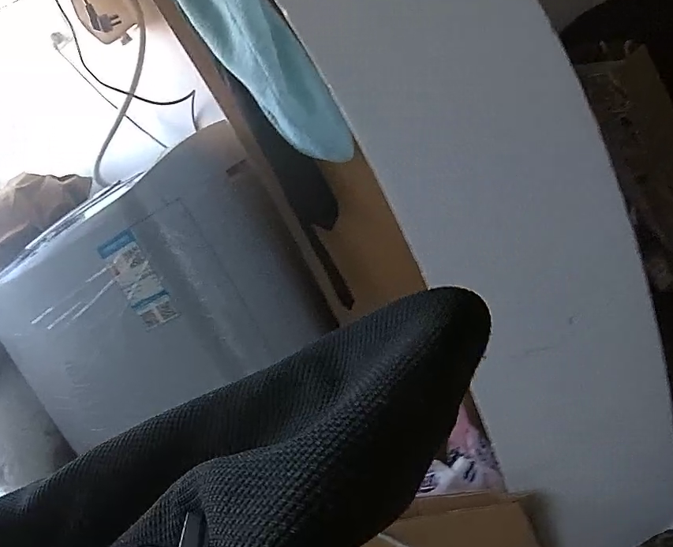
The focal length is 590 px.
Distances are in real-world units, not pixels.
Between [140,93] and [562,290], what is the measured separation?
897mm

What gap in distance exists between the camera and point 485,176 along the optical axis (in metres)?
0.562

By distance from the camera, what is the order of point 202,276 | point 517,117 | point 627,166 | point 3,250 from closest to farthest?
point 517,117, point 627,166, point 202,276, point 3,250

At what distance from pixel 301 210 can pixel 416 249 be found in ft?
1.151

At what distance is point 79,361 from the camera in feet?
2.833

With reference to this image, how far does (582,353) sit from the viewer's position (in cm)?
60.3

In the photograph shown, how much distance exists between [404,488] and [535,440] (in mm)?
618

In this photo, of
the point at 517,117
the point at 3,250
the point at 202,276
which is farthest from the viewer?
the point at 3,250

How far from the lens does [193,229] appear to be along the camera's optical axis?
0.865 m

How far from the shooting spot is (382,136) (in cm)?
57.2

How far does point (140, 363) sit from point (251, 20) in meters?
0.523

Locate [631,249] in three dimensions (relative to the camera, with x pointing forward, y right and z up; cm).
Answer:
(55.2, 30.2, 3.7)

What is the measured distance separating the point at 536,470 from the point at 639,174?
0.373 metres

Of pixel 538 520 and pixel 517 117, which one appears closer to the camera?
pixel 517 117

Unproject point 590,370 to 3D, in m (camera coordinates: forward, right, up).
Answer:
(0.608, 0.285, -0.095)

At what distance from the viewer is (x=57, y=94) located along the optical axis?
1.186 metres

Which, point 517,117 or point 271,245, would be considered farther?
point 271,245

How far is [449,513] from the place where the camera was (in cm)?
71.3

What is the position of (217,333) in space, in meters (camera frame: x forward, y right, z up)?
(0.824, -0.169, -0.084)

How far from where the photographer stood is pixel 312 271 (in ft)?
3.267

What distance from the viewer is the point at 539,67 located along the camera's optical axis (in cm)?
50.9

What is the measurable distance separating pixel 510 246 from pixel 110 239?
0.535 meters
